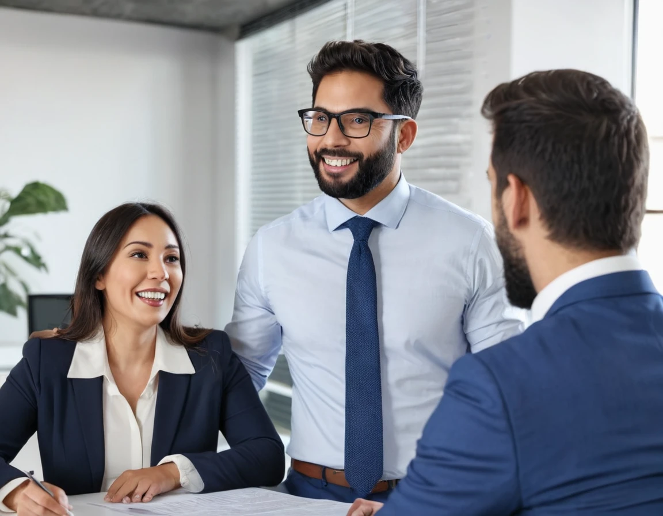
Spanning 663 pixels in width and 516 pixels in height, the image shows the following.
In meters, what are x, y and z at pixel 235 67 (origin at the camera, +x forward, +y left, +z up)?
(5.90, 0.74, 1.46)

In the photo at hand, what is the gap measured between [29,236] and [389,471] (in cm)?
429

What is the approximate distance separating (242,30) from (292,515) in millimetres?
4980

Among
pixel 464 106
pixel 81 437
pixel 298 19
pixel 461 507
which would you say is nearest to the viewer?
pixel 461 507

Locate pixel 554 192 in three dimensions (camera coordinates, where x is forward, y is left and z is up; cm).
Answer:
(106, -31, 9)

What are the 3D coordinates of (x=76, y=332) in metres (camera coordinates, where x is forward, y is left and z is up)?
(2.05, 0.68, -0.20)

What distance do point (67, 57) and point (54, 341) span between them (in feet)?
13.5

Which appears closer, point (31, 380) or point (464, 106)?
point (31, 380)

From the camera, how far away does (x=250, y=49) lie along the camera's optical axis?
19.1 feet

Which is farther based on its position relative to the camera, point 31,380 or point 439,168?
point 439,168

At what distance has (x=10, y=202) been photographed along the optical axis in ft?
16.4

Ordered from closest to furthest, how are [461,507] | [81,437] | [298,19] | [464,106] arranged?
[461,507]
[81,437]
[464,106]
[298,19]

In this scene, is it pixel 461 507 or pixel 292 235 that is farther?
pixel 292 235

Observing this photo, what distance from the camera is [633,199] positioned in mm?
1069

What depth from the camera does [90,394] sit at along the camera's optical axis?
1.91 metres

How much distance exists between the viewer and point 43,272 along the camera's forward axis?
548 centimetres

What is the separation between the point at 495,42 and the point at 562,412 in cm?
260

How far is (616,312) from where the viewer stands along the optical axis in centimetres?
103

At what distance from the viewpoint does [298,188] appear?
17.1 ft

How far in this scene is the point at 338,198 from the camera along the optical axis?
2039 mm

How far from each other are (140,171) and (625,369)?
529 centimetres

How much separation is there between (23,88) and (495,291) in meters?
4.51

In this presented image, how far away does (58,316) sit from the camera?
3828 mm
